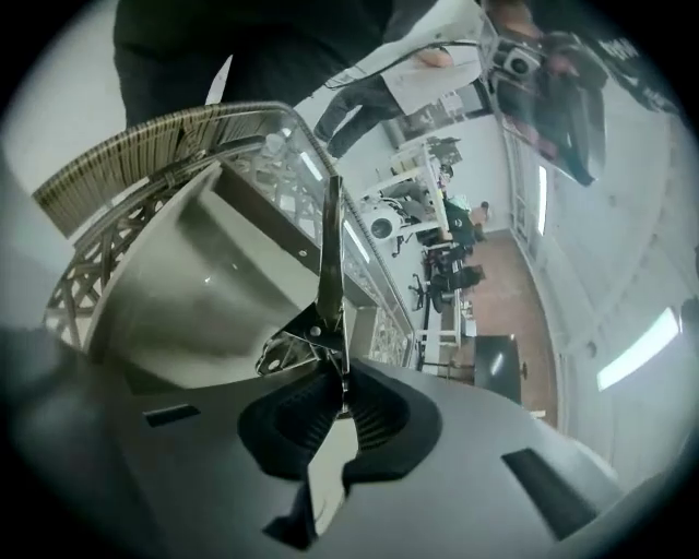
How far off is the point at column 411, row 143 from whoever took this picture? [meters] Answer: 3.105 meters.
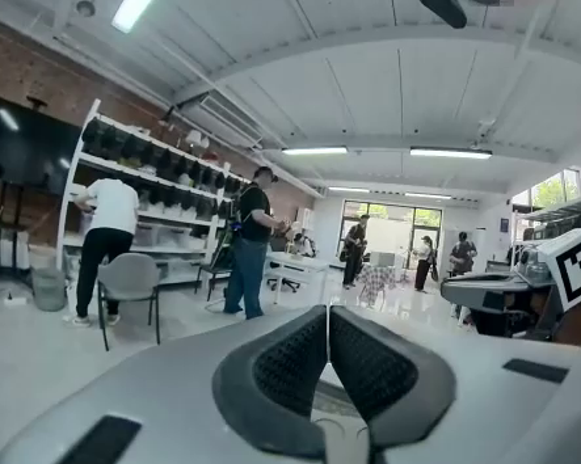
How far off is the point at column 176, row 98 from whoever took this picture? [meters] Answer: 2.532 meters.
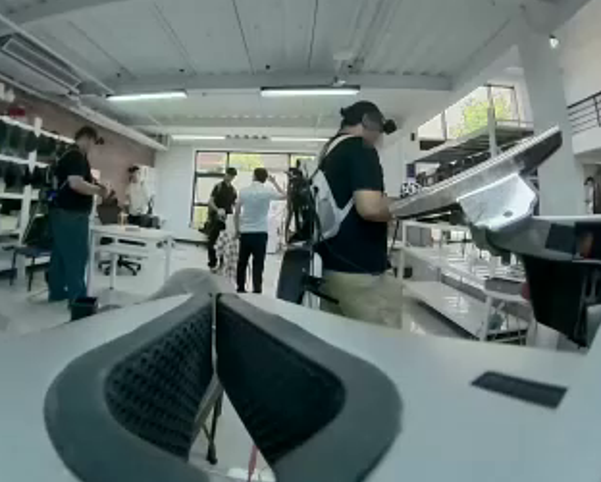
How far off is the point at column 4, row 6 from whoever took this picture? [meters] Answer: 1.164 meters.
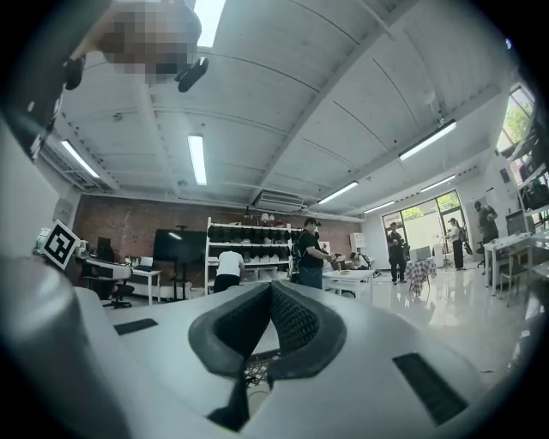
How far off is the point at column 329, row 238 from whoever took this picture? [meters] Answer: 4.560 meters.
